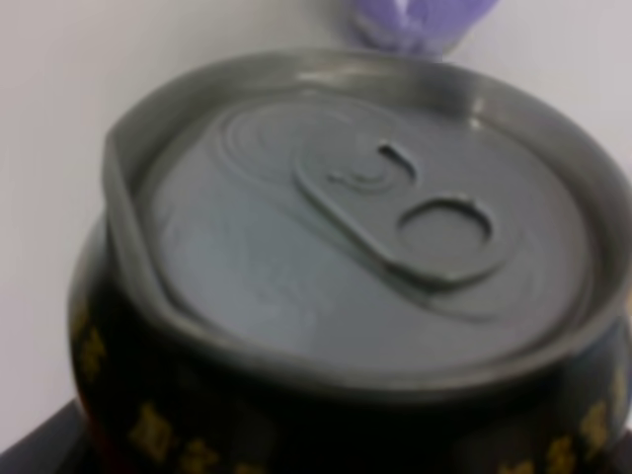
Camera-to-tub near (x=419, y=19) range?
That's 23.8 cm.

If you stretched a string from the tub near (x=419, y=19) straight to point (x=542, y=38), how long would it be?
I get 9.2 cm.

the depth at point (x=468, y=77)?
Its depth is about 30.1 cm.

